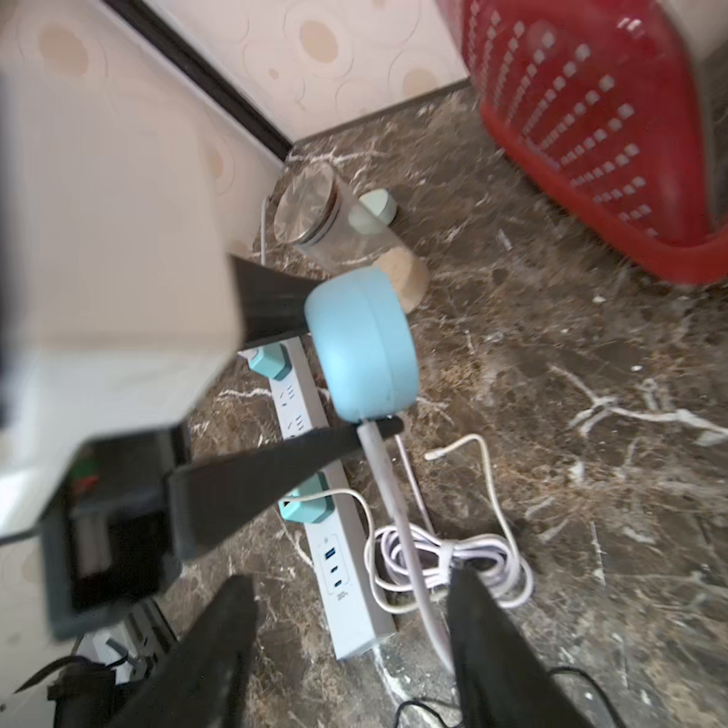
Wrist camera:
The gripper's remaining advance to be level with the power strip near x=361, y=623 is 137 millimeters.
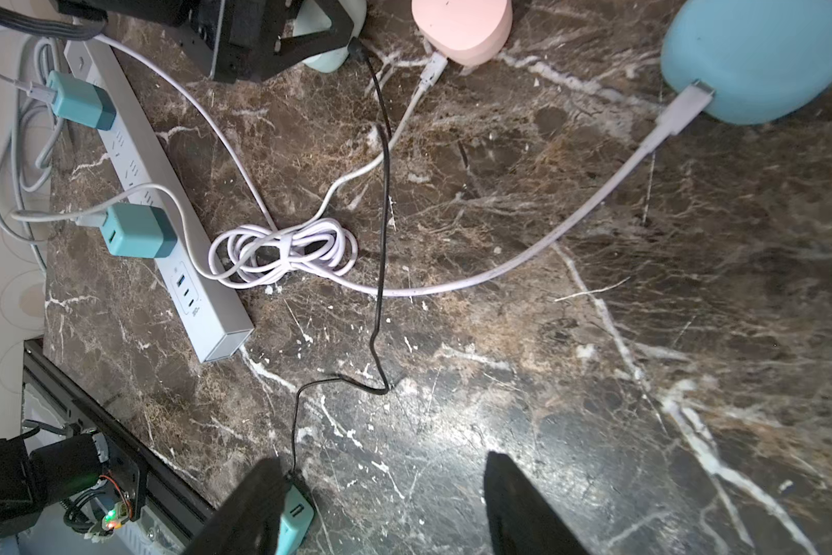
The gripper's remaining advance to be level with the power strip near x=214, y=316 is 181 millimeters.
